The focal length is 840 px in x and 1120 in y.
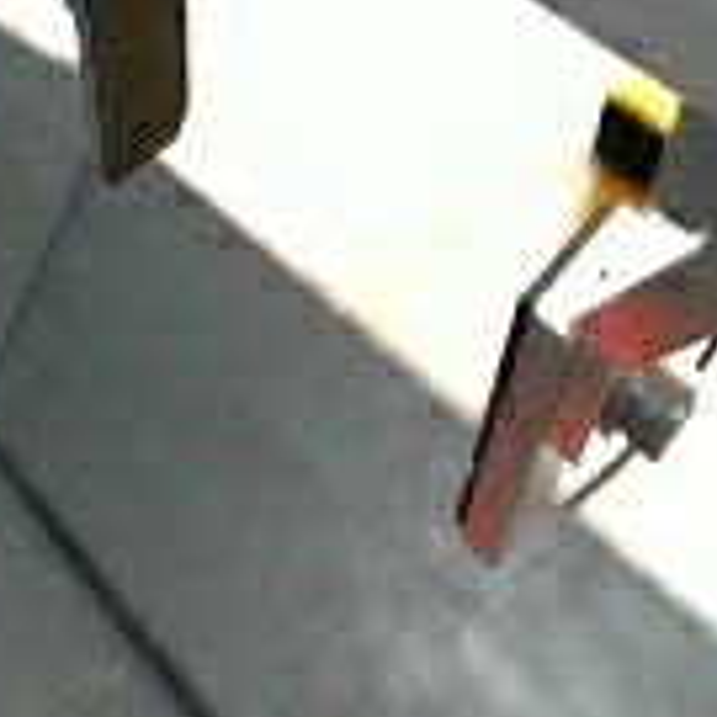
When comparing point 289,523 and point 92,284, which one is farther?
point 92,284

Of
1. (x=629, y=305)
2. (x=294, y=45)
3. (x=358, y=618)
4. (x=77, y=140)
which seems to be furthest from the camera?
(x=294, y=45)

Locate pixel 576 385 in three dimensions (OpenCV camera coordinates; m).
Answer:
(0.027, 0.003, 0.108)

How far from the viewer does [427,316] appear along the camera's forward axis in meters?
0.588

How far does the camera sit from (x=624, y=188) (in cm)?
52.7

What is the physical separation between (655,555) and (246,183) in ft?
1.167

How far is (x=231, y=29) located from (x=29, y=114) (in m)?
0.189

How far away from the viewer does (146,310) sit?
53.8 centimetres

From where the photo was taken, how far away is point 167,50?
0.149 metres

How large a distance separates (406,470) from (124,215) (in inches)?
9.81

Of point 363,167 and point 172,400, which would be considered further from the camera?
point 363,167

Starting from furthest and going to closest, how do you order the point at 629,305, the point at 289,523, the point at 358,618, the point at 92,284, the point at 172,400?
the point at 92,284, the point at 172,400, the point at 289,523, the point at 358,618, the point at 629,305

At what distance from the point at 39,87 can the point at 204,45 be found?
160 millimetres

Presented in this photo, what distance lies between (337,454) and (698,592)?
0.233 metres

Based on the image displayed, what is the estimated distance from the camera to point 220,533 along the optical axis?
455 mm

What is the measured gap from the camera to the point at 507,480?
120mm

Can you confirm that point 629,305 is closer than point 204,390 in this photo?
Yes

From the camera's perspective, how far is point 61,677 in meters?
0.373

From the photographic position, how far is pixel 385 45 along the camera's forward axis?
2.074ft

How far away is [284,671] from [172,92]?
0.306 meters

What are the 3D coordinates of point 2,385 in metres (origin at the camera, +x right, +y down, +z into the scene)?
(-0.226, 0.012, 0.507)

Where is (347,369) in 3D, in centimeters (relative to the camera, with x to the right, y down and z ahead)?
(-0.8, 0.5, 51.6)

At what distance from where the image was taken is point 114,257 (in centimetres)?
56.1
